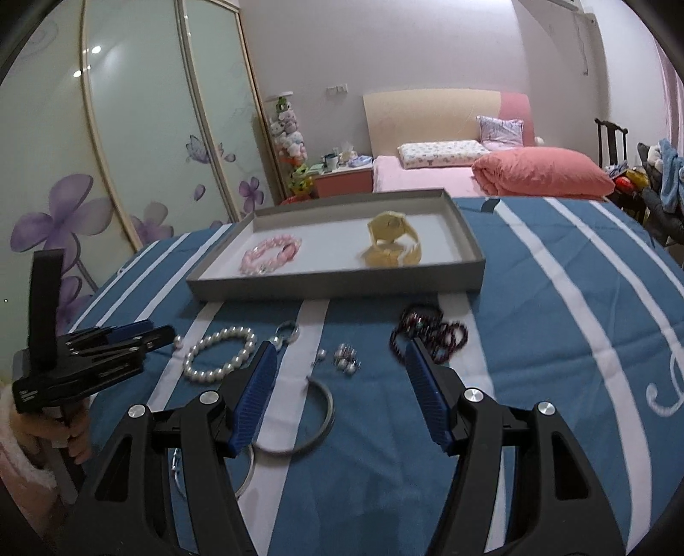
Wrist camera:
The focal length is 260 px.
If I'm looking through this camera, how far away is the silver pendant at (287, 334)? (Unit: centimeters) Just the number. Answer: 23.1
What's the camera depth reading for the bed at (467, 173)? (Unit: centimeters) Just the number. Answer: 143.8
Estimate the real-world distance between the grey tray at (334, 279) and the wardrobe at (128, 170). (Unit: centimeters) Just the number. Answer: 116.3
Hey, which is nearer the camera, the grey tray at (334, 279) or the yellow watch at (393, 239)? Answer: grey tray
